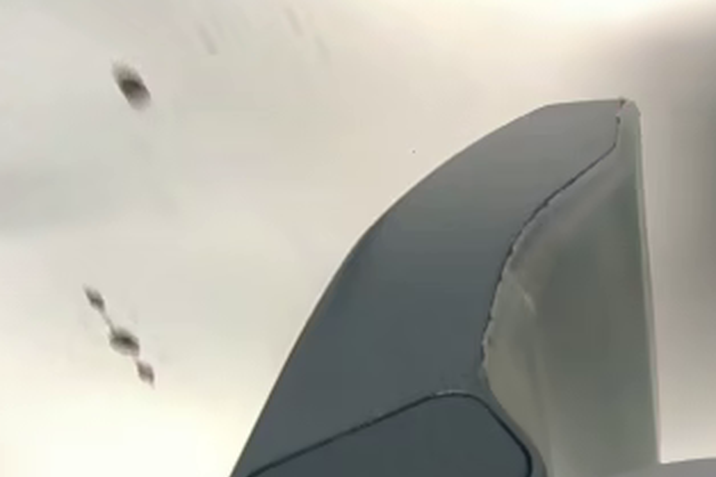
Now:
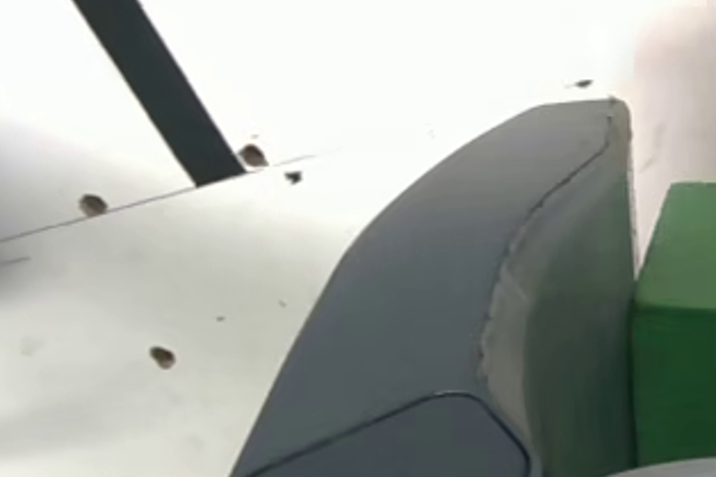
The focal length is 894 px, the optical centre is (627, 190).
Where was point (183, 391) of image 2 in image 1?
[159, 142]
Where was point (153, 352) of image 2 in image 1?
[120, 78]
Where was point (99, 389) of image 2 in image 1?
[53, 131]
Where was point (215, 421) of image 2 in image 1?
[197, 189]
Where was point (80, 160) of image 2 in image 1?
out of view
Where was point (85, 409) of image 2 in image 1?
[36, 158]
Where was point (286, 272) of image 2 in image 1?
out of view
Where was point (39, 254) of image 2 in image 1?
out of view
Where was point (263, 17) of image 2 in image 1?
out of view
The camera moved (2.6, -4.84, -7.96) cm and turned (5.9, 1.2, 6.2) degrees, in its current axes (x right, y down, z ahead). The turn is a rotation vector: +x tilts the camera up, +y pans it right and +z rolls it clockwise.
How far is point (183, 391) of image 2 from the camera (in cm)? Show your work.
Same point in image 1: (159, 142)
Lens distortion: small
Corrected for the turn = (159, 142) rotated by (-5.9, -1.2, -6.2) degrees = (136, 287)
Parallax in y = 287 - 391 = -104 px
Pixels from centre = 287 - 190 = 97 px
Depth = (focal length * move down - pixels from centre * move ahead) / parallax = (894 * (-4.84) - 97 * (-7.96)) / (-104) = (-4326.96 - (-772.12)) / (-104) = -3554.84 / (-104) = 34.2 cm
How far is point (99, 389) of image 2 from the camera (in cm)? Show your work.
Same point in image 1: (53, 131)
Lens distortion: small
Corrected for the turn = (53, 131) rotated by (-5.9, -1.2, -6.2) degrees = (27, 287)
Parallax in y = 287 - 389 = -102 px
Pixels from centre = 287 - 190 = 97 px
Depth = (focal length * move down - pixels from centre * move ahead) / parallax = (894 * (-4.84) - 97 * (-7.96)) / (-102) = (-4326.96 - (-772.12)) / (-102) = -3554.84 / (-102) = 34.9 cm
